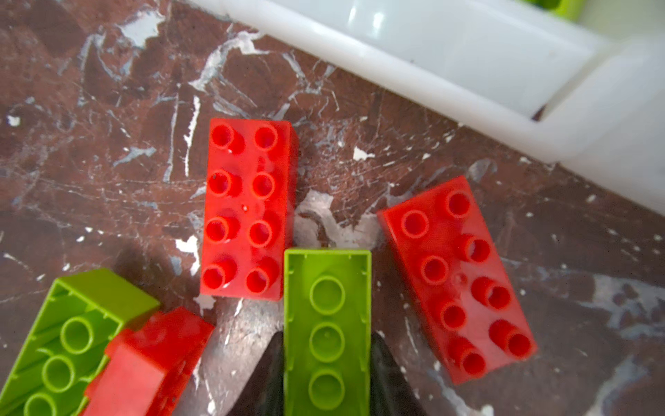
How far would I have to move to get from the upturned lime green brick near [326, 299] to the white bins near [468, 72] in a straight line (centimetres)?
8.1
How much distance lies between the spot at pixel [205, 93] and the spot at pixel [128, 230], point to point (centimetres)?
7.1
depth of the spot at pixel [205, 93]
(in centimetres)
11.0
